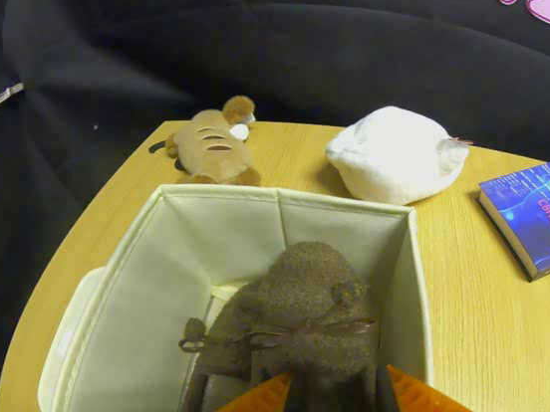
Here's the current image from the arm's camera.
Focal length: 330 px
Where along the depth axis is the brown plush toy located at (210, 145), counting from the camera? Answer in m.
0.447
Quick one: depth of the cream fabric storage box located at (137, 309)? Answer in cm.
19.9
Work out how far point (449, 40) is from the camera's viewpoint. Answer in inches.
17.5
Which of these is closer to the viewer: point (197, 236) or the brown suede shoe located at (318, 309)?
brown suede shoe located at (318, 309)
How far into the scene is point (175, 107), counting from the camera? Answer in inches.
26.4
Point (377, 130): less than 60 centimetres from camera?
yes
